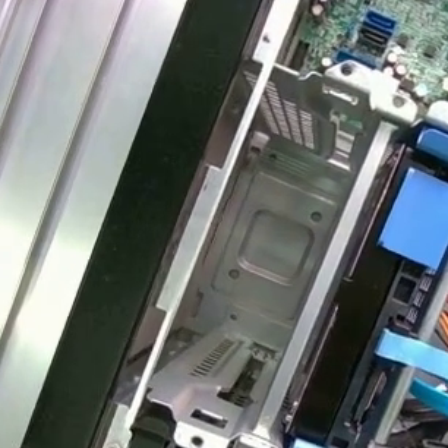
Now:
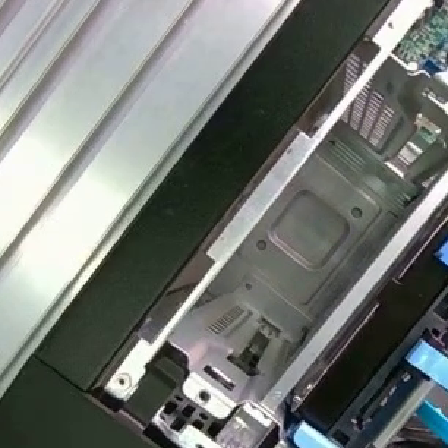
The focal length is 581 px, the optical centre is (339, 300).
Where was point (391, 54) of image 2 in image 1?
[276, 65]
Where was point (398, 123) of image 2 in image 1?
[319, 124]
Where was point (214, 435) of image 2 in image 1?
out of view
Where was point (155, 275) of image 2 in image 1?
[112, 342]
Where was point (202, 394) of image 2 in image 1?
[194, 439]
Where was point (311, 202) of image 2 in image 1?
[269, 220]
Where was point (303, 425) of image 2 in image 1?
[298, 442]
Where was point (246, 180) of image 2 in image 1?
[171, 227]
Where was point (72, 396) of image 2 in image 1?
out of view
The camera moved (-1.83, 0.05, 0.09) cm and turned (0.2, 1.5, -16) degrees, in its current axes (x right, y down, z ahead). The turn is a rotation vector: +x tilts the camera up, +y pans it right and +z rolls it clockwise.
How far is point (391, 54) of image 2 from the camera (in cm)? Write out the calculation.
Match in image 1: (276, 65)
Lens distortion: small
With the camera's turn undone = (276, 65) rotated by (-0.2, -1.5, 16) degrees = (328, 57)
Parallax in x = 328 - 391 = -63 px
Pixels from centre = 328 - 339 = -11 px
Depth = (focal length * move right - pixels from centre * move ahead) / parallax = (581 * (-1.83) - (-11) * 0.09) / (-63) = (-1063.23 - (-0.99)) / (-63) = -1062.24 / (-63) = 16.9 cm
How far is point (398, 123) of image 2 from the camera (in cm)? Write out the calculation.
Match in image 1: (319, 124)
Lens distortion: small
With the camera's turn undone = (319, 124) rotated by (-0.2, -1.5, 16) degrees = (353, 125)
Parallax in x = 353 - 398 = -45 px
Pixels from centre = 353 - 339 = 14 px
Depth = (focal length * move right - pixels from centre * move ahead) / parallax = (581 * (-1.83) - 14 * 0.09) / (-45) = (-1063.23 - 1.26) / (-45) = -1064.49 / (-45) = 23.7 cm
